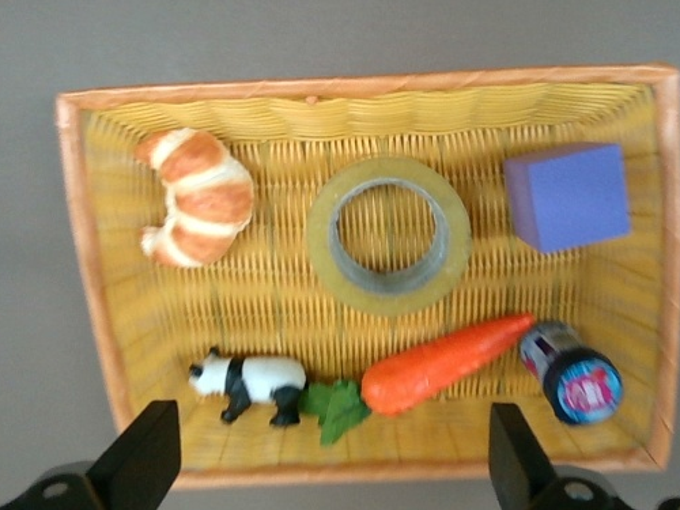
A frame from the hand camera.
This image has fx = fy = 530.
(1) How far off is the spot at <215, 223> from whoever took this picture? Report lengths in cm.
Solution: It's 36.2 cm away.
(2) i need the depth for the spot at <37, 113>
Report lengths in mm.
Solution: 401 mm.
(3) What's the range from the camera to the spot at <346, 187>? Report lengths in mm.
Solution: The depth is 350 mm.
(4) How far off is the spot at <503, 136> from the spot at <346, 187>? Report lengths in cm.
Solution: Roughly 13.2 cm.
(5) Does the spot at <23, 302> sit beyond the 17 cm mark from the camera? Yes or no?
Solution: yes
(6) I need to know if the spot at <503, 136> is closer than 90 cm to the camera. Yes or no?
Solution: yes
